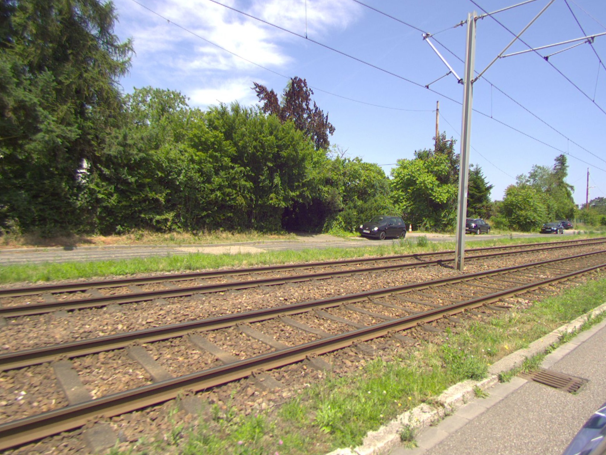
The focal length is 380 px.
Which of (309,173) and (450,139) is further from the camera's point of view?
(450,139)

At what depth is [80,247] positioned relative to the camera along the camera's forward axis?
1380 cm

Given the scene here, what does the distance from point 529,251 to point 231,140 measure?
15.0 metres

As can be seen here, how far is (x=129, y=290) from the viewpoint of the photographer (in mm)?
7320

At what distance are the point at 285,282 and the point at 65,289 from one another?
4.23 meters

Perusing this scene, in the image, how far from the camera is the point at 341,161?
25.6m

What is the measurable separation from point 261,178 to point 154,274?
11.7m

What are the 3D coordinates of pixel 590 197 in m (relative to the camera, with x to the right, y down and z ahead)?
(55.44, -5.61, 74.42)

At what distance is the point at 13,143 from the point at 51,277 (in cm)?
985

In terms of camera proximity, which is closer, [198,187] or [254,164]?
[198,187]

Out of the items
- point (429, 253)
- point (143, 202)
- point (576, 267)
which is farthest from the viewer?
point (143, 202)

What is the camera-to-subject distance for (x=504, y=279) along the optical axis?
9.85 m

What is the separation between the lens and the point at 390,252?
15.0 metres

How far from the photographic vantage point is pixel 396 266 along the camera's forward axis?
11.1m

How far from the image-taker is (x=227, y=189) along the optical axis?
18639 millimetres

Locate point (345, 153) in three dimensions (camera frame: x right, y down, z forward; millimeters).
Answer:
(3022, -5061, 27047)

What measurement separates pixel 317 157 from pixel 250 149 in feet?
21.7

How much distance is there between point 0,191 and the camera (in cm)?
1355

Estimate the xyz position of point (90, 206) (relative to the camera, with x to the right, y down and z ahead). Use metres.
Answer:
(-8.53, -0.80, 15.28)

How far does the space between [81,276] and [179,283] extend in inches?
80.2

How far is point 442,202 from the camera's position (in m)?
33.3

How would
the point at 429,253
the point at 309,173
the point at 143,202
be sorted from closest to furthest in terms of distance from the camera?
the point at 429,253 → the point at 143,202 → the point at 309,173

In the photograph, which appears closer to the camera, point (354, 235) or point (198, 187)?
point (198, 187)
